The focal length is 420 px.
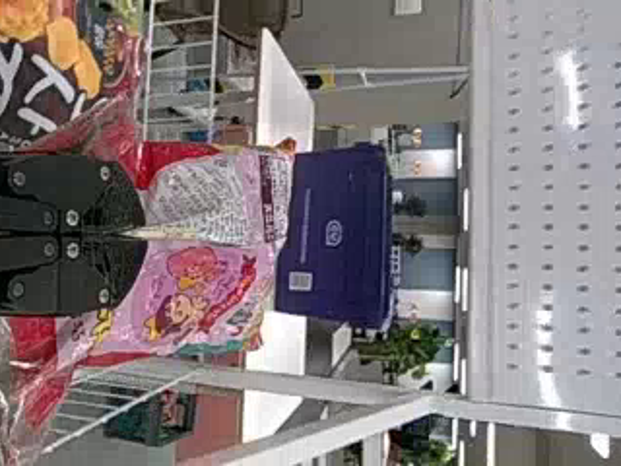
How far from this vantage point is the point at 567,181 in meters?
0.347

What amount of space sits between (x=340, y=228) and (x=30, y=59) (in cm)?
101.1

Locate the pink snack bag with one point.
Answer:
[195,292]

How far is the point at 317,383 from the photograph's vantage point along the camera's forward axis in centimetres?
38.7

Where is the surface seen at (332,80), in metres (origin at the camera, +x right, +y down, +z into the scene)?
(0.111, -0.783, 2.166)

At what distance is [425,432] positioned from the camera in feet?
27.296

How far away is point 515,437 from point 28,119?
5.871 metres

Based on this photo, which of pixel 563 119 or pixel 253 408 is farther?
pixel 253 408

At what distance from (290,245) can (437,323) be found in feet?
29.368

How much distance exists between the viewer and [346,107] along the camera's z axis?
8.092 ft

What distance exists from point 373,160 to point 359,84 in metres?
1.072

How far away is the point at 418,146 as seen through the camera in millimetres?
8539

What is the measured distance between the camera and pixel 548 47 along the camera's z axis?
0.358m

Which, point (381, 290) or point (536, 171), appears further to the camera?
point (381, 290)

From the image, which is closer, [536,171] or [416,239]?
[536,171]

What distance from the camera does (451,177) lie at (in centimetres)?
855.1

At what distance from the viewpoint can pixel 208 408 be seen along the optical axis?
256.3cm

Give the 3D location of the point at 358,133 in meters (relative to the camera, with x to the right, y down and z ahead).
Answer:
(0.712, -1.524, 6.463)
